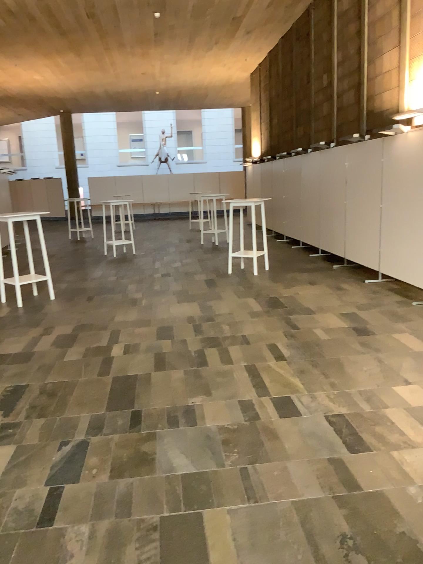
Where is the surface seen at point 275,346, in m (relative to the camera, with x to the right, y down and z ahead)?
(0.58, 0.63, 4.20)

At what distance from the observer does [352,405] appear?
10.0 ft

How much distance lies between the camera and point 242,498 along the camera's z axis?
221 centimetres

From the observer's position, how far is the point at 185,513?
2.12 meters

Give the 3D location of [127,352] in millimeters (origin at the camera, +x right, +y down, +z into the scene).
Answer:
(-738, 684, 4180)

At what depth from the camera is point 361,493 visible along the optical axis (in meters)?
2.21

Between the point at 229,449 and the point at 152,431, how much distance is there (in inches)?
20.1

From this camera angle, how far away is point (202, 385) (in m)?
3.46

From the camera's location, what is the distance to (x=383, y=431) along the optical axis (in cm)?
273

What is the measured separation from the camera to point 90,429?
9.52ft

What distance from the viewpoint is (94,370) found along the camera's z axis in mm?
3820

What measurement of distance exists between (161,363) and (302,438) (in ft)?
5.06

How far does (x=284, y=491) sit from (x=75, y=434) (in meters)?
1.33

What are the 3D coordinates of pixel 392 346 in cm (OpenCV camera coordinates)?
(157, 60, 405)

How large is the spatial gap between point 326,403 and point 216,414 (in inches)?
29.0

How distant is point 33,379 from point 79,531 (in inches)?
73.9

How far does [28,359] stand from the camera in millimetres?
4125
